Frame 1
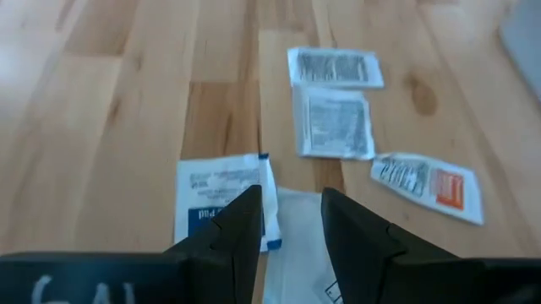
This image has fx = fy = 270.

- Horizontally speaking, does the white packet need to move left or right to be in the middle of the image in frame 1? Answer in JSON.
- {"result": "left"}
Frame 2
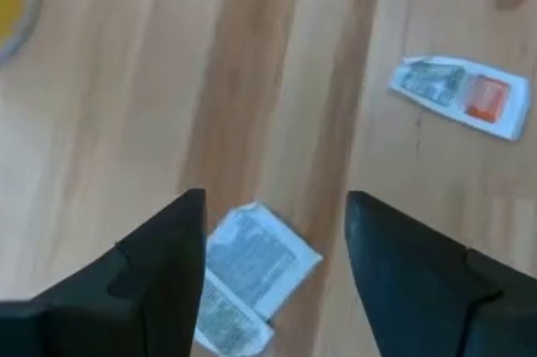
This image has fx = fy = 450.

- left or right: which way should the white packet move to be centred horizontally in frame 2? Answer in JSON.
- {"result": "left"}
